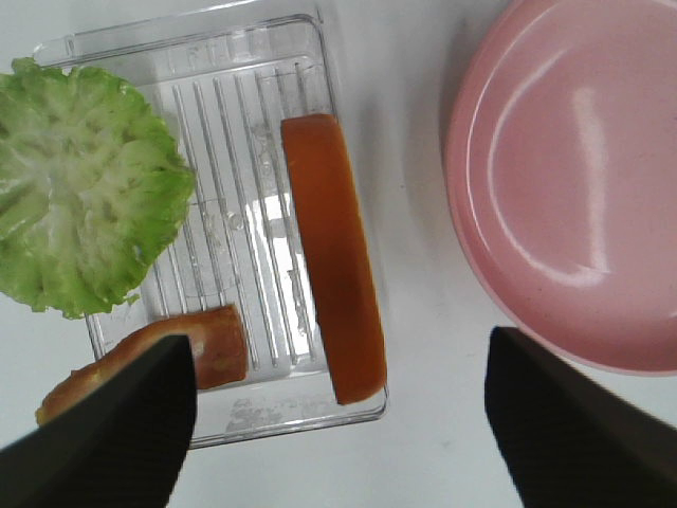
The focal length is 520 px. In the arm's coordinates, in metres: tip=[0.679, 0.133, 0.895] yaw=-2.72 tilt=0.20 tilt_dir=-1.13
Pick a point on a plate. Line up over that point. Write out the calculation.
Plate: at (561, 158)
Going straight down, the gripper lands at: (334, 319)
Error right in the picture ≈ 0.120 m
Error up in the picture ≈ 0.046 m
Picture right, in the arm's axes = (cos(yaw), sin(yaw)) = (cos(-2.72), sin(-2.72)) = (-0.912, -0.409)
Picture up, in the arm's axes = (-sin(yaw), cos(yaw)) = (0.409, -0.912)
Move = error right × picture right + error up × picture up = 0.120 × (-0.912, -0.409) + 0.046 × (0.409, -0.912) = (-0.091, -0.091) m
New position = tip + move = (0.679, 0.133) + (-0.091, -0.091) = (0.588, 0.042) m
Length of the move = √((-0.091)² + (-0.091)²) = 0.129 m
Lined up before the move (within 0.02 m)? 0.129 ≥ 0.02, so no
